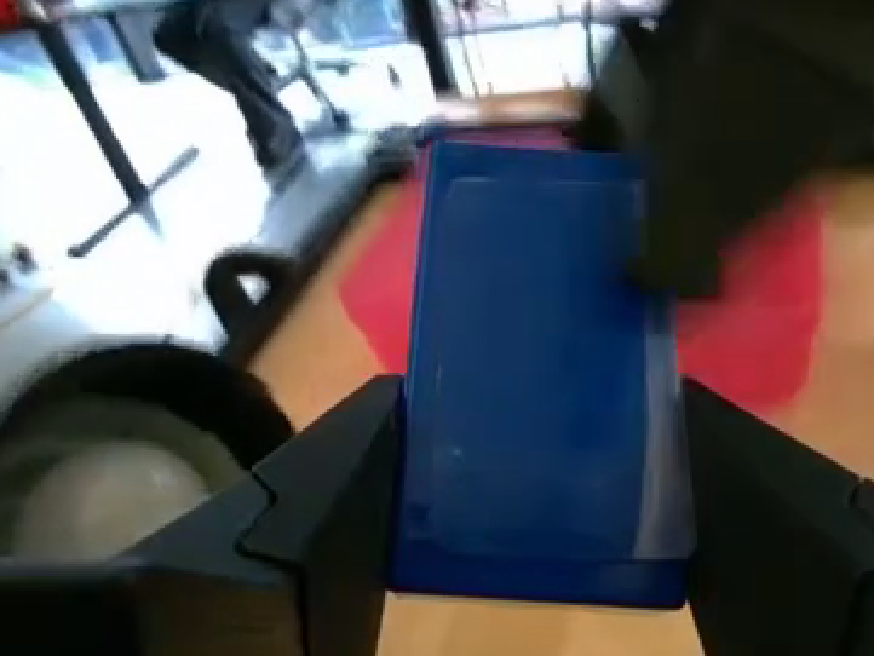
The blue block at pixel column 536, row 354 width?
34 millimeters
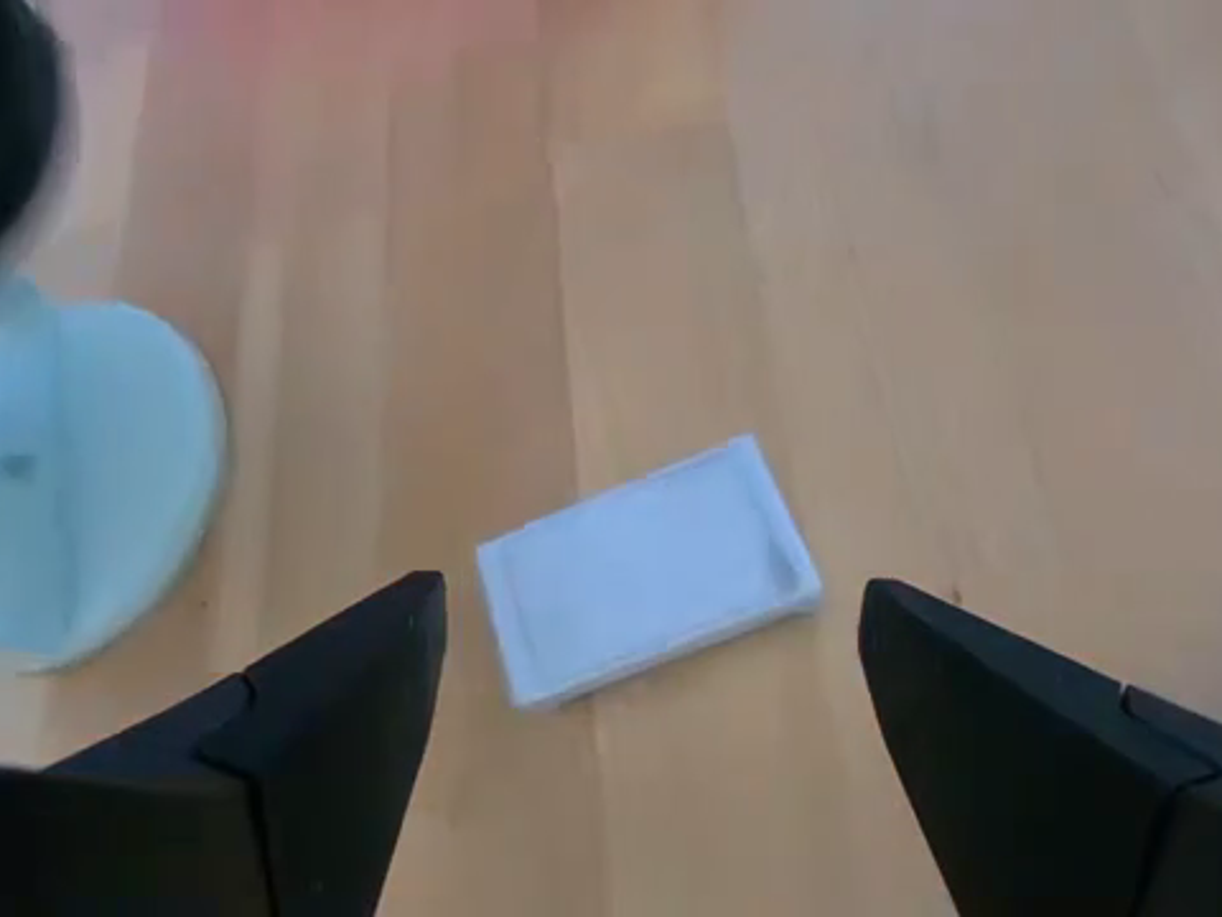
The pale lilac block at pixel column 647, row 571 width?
36 millimeters
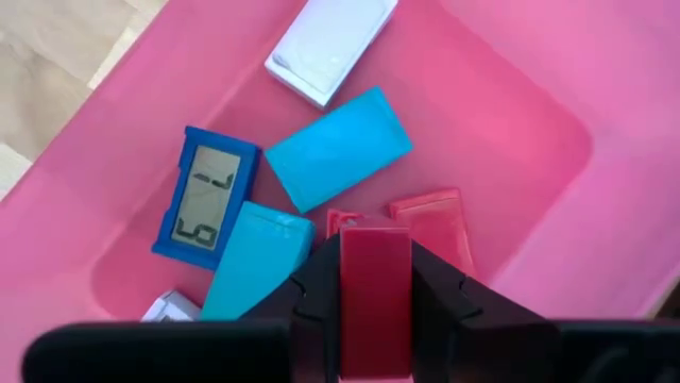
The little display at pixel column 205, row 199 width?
32 millimeters
